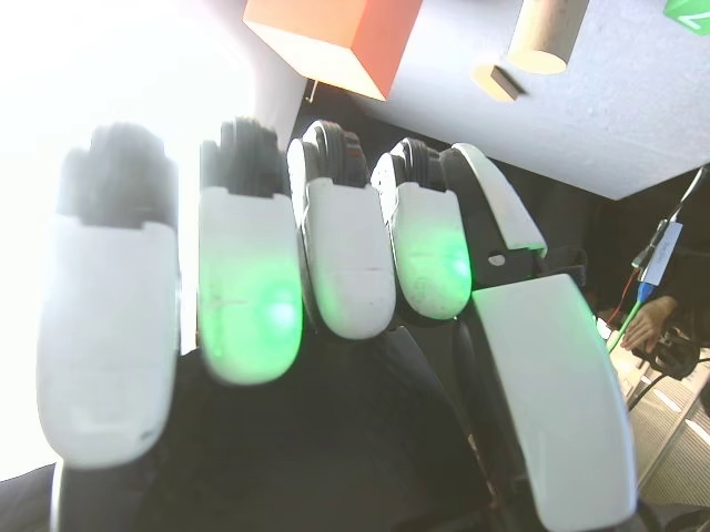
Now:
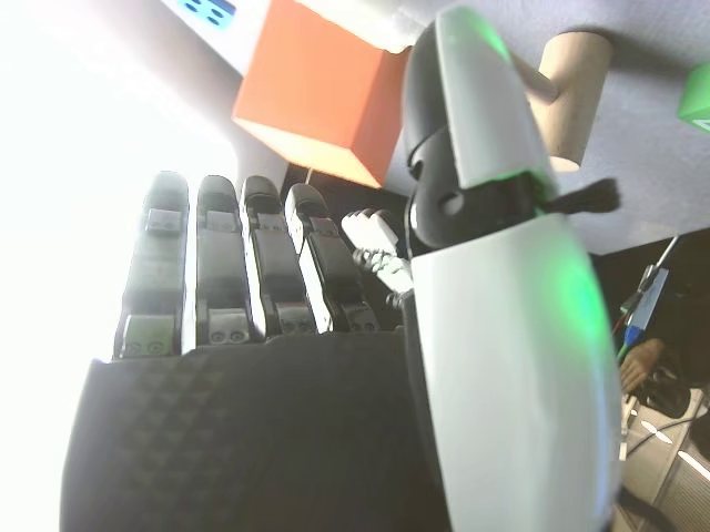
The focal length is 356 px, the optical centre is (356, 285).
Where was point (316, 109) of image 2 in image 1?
[324, 11]
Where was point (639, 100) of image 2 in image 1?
[636, 4]
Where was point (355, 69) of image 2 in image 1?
out of view
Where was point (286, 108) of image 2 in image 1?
[297, 11]
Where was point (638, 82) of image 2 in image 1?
out of view
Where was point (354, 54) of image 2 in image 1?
out of view
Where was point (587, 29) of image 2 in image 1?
out of view
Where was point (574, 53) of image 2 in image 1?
out of view
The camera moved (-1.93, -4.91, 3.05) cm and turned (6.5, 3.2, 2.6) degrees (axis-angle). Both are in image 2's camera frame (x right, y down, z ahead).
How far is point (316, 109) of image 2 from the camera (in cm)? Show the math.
Same point in image 1: (324, 11)
Lens distortion: too large to triangulate
Estimated depth ~ 24.0 cm
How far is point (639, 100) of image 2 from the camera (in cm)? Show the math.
Same point in image 1: (636, 4)
Lens distortion: too large to triangulate
Estimated depth ~ 22.4 cm
